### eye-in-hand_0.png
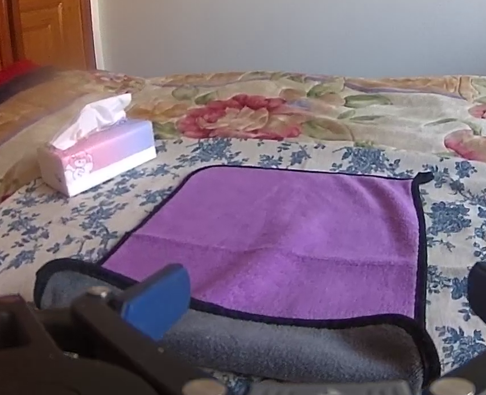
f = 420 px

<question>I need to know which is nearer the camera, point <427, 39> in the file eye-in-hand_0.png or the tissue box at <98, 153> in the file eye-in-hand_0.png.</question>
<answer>The tissue box at <98, 153> in the file eye-in-hand_0.png.</answer>
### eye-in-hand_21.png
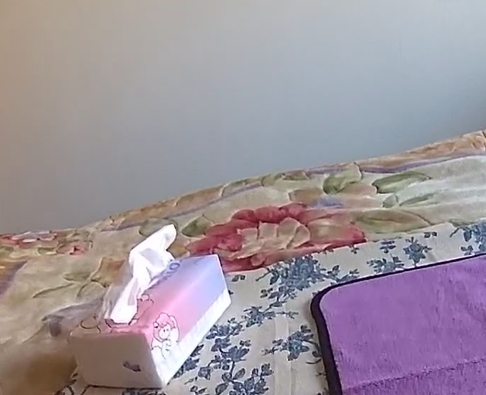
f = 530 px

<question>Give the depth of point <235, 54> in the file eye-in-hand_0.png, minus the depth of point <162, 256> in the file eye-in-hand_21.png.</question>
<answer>118.8 cm.</answer>
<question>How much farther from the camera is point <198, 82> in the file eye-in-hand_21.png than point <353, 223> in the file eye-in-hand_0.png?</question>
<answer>120.6 cm.</answer>
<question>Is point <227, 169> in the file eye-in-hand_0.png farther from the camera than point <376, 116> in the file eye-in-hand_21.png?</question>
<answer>No.</answer>
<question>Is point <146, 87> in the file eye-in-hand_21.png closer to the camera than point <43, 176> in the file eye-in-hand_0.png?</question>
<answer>No.</answer>
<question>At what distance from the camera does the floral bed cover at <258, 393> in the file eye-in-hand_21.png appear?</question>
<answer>34.3 cm.</answer>
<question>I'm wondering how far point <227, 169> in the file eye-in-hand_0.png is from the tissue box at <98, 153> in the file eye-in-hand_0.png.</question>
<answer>15.9 cm.</answer>
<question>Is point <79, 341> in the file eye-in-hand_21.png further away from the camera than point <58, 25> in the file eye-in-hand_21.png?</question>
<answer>No.</answer>
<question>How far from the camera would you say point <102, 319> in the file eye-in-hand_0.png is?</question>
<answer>8.3 cm.</answer>
